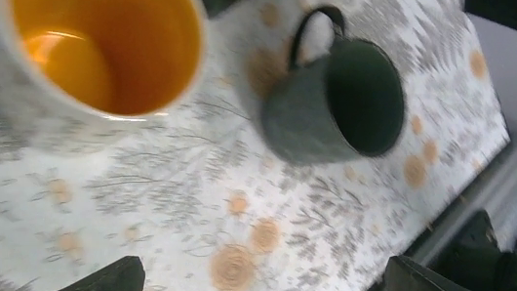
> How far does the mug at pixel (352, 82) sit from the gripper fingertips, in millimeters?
About 257mm.
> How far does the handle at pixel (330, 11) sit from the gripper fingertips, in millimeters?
About 241mm.
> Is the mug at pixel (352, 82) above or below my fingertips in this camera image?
Above.
